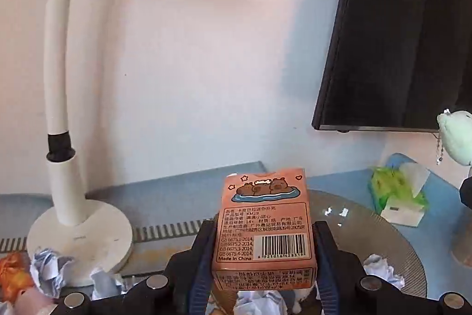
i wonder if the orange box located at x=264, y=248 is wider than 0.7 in Yes.
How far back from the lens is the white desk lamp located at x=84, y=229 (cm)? 32 cm.
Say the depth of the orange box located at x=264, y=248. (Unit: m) 0.10 m.
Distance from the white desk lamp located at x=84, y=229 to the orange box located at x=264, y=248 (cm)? 33 cm.
